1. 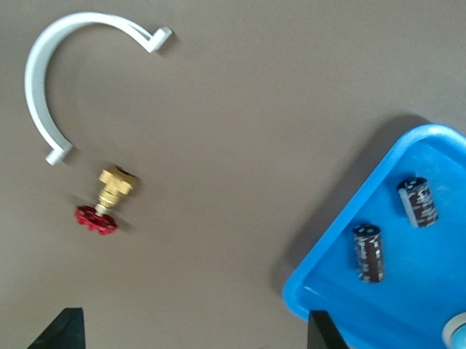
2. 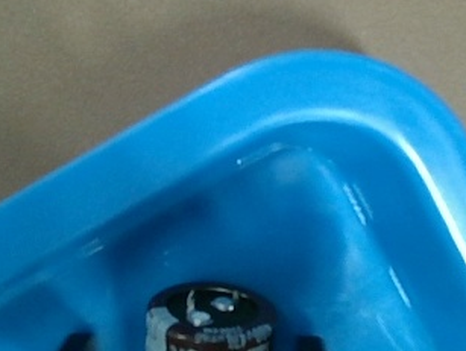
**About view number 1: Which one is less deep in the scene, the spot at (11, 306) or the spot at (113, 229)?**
The spot at (113, 229)

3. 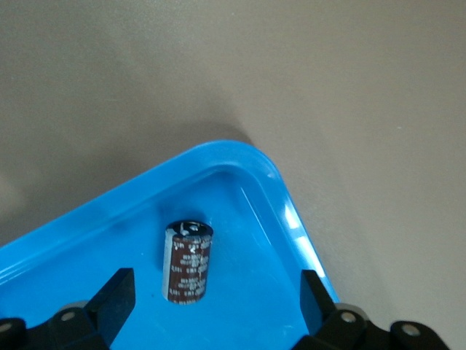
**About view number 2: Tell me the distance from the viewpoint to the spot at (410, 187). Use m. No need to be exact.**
0.12 meters

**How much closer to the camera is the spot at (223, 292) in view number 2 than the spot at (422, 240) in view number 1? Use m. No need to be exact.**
0.29 meters

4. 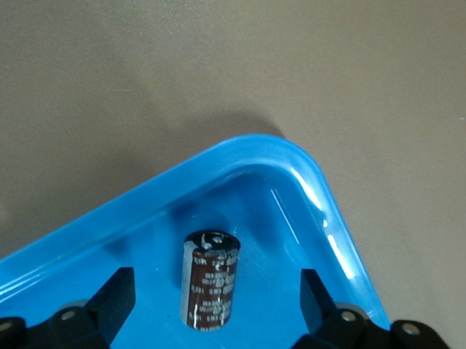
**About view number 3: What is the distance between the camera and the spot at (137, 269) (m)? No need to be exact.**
0.20 meters

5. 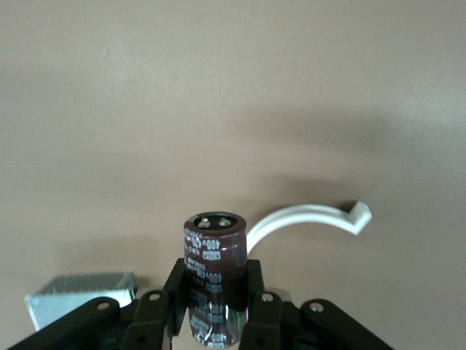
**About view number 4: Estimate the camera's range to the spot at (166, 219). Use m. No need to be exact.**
0.16 meters

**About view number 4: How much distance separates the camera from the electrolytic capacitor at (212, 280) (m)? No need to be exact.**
0.14 meters

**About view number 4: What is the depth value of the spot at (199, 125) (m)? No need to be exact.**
0.15 meters

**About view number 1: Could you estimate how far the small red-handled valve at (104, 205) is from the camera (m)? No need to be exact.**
0.43 meters

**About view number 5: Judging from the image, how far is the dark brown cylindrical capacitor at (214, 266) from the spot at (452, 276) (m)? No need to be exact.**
0.31 meters

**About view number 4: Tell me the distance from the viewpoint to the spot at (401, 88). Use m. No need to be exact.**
0.16 meters

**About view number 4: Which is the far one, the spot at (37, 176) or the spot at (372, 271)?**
The spot at (372, 271)

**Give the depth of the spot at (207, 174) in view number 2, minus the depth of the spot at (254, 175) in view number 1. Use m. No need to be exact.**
-0.29 meters

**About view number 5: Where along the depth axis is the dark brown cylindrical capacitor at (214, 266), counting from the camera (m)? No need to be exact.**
0.13 meters

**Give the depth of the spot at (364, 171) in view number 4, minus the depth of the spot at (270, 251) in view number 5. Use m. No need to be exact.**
-0.15 meters

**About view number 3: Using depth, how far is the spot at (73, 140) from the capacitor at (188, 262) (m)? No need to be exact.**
0.10 meters

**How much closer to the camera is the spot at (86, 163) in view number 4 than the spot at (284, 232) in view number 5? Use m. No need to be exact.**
0.16 meters

